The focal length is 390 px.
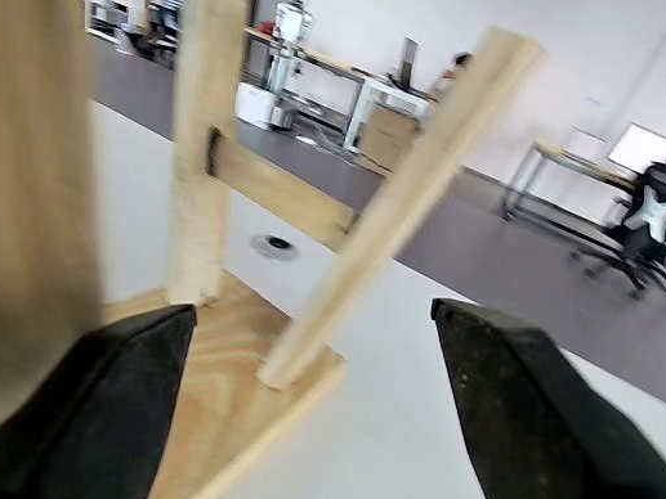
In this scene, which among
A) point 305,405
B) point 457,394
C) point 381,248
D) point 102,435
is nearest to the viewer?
point 102,435

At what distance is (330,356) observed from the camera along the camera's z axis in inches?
11.11

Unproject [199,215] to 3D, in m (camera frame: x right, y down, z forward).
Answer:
(-0.083, -0.021, 0.242)

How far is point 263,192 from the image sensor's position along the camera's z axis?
0.206 m

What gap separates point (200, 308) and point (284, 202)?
0.412 ft

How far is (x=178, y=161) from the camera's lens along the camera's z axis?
0.740 feet

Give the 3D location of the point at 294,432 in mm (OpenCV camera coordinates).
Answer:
(-25, 117, 244)

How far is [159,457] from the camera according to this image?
79mm

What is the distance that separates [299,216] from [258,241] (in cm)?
24.4

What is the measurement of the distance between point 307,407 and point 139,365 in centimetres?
20.2

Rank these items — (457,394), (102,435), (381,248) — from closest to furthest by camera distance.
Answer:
(102,435), (457,394), (381,248)

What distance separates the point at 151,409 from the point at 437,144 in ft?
0.446

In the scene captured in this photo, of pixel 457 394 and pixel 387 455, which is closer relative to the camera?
pixel 457 394

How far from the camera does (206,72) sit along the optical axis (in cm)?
20.1

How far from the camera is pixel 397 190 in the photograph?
0.170 m

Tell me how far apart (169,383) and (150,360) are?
0.012 metres

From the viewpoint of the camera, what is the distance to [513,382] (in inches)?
2.58

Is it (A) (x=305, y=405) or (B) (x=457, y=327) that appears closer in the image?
(B) (x=457, y=327)

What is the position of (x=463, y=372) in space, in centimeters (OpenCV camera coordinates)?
(2.8, 2.7, 8.4)

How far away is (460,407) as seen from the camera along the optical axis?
0.085 metres

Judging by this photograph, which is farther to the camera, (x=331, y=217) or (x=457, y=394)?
(x=331, y=217)

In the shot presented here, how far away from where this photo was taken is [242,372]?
0.802ft
